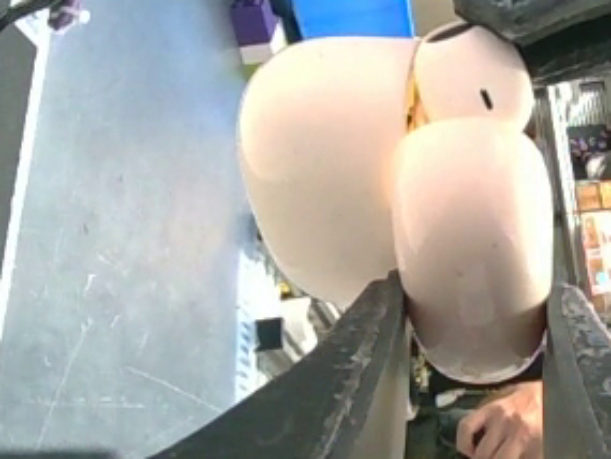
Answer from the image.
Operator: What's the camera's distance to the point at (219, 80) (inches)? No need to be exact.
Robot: approx. 33 in
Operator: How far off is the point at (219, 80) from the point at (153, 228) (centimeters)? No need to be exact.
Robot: approx. 22 cm
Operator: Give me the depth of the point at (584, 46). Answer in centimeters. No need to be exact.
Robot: approx. 12 cm
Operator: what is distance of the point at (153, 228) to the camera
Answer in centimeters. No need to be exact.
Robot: approx. 67 cm
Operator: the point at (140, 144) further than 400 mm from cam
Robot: yes
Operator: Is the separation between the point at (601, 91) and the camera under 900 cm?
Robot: yes
